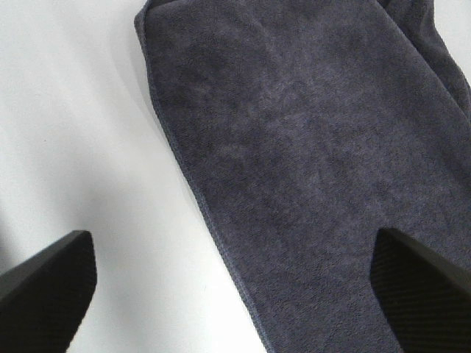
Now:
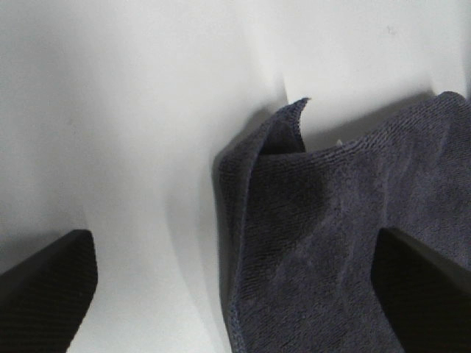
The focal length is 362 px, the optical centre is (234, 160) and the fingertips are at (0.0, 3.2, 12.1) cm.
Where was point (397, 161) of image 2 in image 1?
[258, 2]
